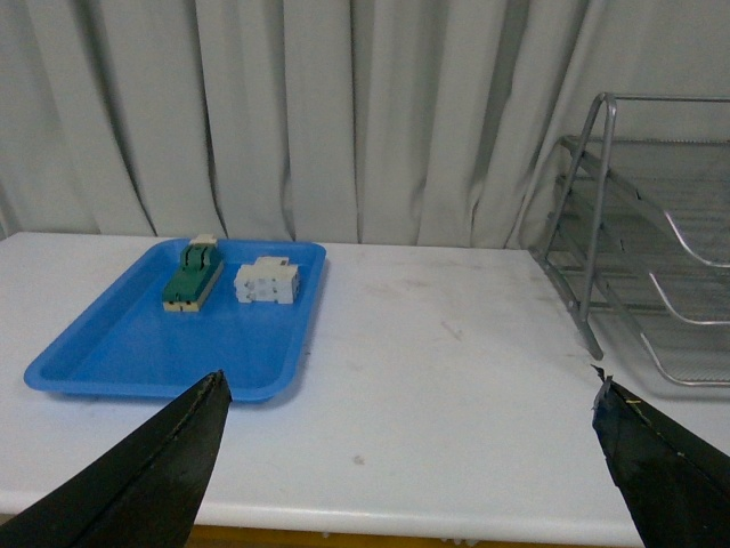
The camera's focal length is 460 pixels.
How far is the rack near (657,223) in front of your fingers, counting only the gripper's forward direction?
317 millimeters in the pointing direction.
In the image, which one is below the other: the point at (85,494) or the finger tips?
In the image, the point at (85,494) is below the finger tips.
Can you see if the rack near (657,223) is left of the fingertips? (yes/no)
no
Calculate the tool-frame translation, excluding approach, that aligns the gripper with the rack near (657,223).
Move the gripper 267 millimeters right and 96 millimeters down.
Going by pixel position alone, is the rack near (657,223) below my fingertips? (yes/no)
No.
